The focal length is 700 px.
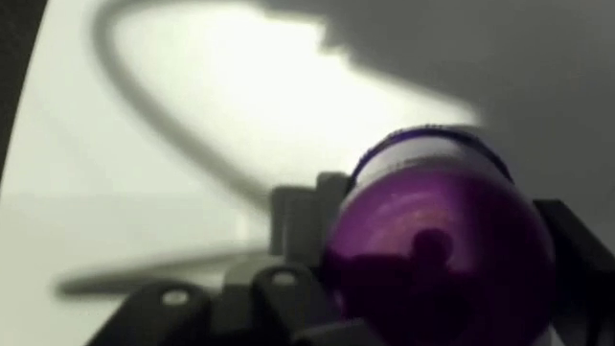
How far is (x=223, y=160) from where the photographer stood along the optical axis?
0.653ft

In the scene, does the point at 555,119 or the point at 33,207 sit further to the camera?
the point at 33,207

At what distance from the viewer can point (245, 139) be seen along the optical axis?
0.645ft

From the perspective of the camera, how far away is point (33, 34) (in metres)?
1.050

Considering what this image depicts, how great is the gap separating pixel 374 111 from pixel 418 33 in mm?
24

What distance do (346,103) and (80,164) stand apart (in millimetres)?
80

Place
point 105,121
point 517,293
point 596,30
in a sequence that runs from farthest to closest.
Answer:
point 105,121
point 596,30
point 517,293

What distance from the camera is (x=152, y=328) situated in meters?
0.109

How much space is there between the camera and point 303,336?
101mm

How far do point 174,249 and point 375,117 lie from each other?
0.233 feet

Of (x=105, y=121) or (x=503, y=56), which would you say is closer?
(x=503, y=56)

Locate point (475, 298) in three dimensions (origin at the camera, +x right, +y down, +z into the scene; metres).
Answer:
(0.032, 0.024, 0.135)

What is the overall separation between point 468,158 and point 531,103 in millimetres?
42

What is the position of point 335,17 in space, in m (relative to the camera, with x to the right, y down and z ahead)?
(0.007, -0.041, 0.185)

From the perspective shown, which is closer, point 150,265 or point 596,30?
point 596,30

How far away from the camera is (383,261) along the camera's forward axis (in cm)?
13.6

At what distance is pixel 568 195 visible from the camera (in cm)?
18.7

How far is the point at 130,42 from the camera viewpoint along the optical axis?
0.195 metres

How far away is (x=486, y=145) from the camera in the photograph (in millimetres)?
185

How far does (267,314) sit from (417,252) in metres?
0.034

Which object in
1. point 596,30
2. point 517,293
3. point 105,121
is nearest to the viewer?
point 517,293

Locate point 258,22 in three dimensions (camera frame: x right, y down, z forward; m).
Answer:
(-0.013, -0.041, 0.188)

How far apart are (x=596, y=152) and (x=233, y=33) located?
0.101m
